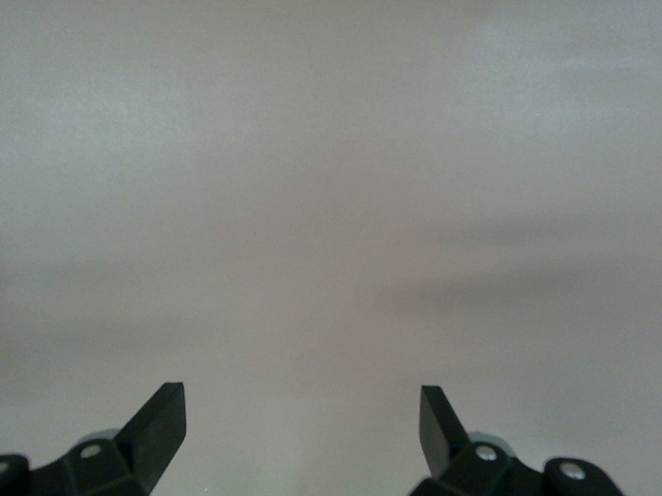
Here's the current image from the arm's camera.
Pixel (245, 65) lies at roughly forty-seven centimetres from the camera.
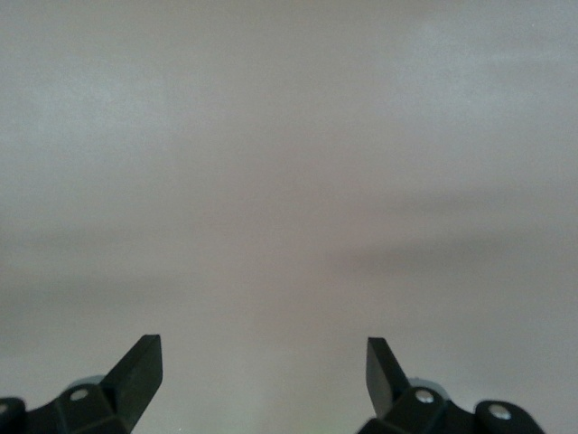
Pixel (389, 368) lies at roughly twelve centimetres from the camera.
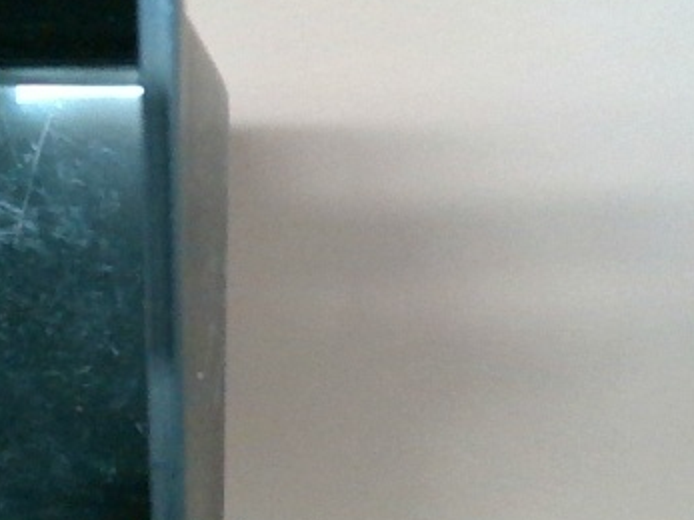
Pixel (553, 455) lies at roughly thirty-five centimetres from the camera.
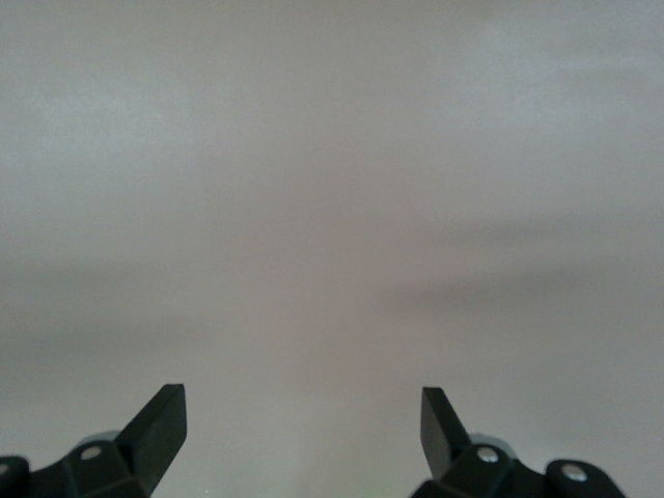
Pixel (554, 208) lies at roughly fifty centimetres from the camera.
